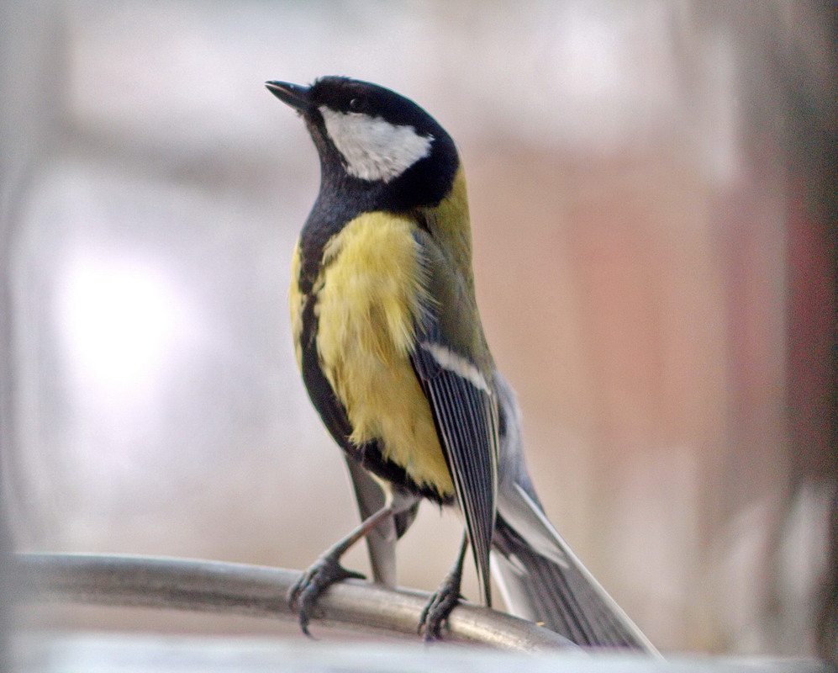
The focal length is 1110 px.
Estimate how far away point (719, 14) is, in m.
0.228
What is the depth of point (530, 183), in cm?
23.3
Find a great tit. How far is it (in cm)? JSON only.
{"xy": [417, 367], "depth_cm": 20.8}
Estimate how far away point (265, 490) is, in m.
0.235
